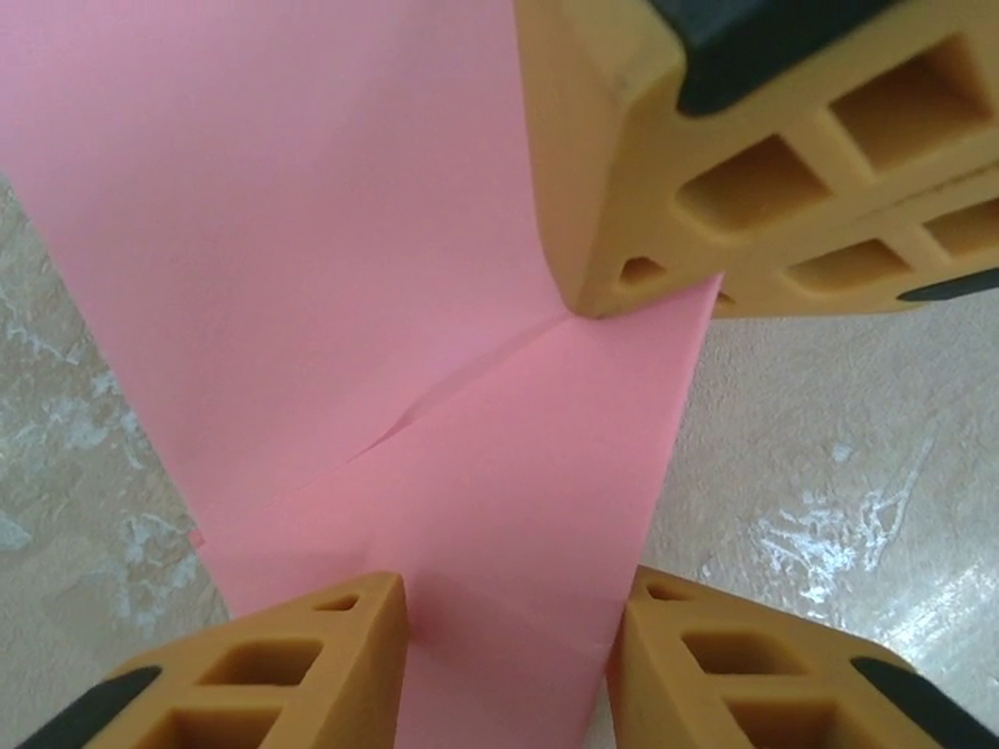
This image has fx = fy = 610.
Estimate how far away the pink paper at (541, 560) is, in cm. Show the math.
Actual size ~ 5.1 cm
Endpoints: (447, 401), (603, 665)
Apparent size = sqrt((603 - 447)**2 + (665 - 401)**2) = 307 px
Distance from the camera = focal length * actual size / apparent size = 610 * 5.1 / 307 = 10.1 cm
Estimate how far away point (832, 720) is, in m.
0.058
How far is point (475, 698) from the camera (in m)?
0.104
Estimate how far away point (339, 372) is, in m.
0.123
